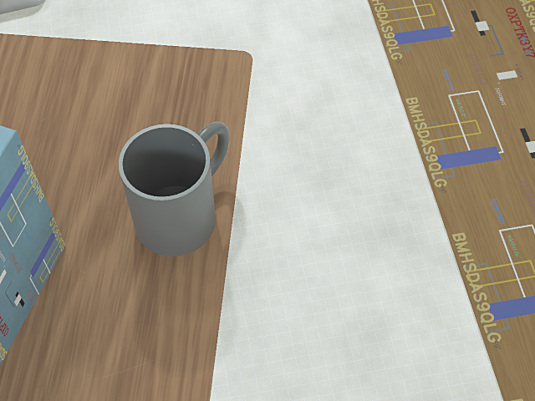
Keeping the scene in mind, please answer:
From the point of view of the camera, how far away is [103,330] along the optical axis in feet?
2.17

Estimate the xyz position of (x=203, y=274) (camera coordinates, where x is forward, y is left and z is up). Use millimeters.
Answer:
(688, 51, -60)

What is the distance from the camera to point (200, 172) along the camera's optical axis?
688 mm

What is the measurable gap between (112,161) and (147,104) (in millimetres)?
68

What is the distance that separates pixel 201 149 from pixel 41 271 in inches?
6.25

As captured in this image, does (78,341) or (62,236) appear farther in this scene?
(62,236)

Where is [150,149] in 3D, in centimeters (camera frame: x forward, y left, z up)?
(67.1, 9.2, 4.0)

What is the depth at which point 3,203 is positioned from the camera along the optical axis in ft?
1.88

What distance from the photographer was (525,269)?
5.524ft

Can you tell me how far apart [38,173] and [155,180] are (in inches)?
4.24

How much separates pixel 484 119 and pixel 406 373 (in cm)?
131.6

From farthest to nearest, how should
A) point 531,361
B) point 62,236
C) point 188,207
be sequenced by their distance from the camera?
1. point 531,361
2. point 62,236
3. point 188,207

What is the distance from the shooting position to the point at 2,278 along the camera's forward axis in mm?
607

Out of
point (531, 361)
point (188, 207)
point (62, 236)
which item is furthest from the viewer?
point (531, 361)

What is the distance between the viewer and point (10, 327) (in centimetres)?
64.4

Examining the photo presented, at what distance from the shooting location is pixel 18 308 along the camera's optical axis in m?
0.65

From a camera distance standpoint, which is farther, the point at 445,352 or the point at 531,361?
the point at 531,361

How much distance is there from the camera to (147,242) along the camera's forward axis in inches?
27.11

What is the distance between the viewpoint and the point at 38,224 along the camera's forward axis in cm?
63.6

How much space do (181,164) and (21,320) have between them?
0.17 m

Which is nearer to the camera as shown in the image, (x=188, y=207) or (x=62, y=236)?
(x=188, y=207)

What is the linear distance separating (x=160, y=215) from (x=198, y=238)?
56mm

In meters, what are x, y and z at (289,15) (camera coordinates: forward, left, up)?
(0.831, -0.022, 0.180)
